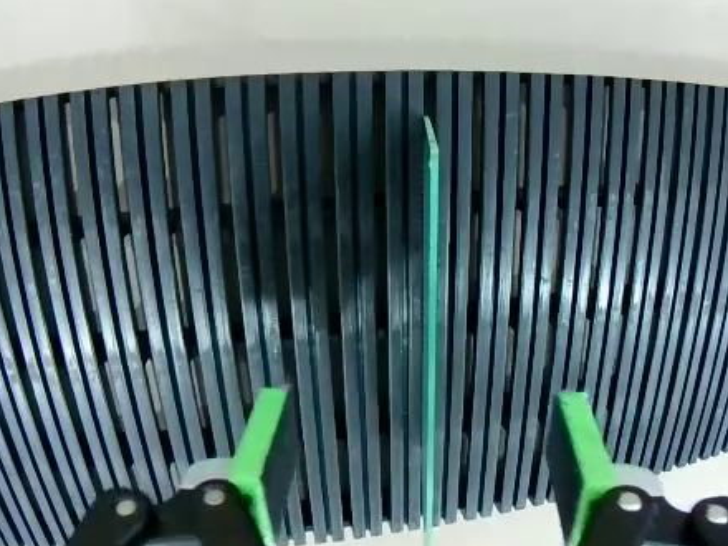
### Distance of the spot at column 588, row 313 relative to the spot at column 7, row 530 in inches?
Approximately 10.2 inches.

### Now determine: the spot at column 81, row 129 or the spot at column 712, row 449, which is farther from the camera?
The spot at column 712, row 449 lies farther out.

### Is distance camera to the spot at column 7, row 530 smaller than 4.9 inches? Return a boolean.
False

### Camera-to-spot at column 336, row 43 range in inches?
Estimated at 7.4 inches.

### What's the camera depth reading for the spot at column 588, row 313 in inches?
That's 8.5 inches.

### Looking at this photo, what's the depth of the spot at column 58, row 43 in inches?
Maybe 6.7 inches.

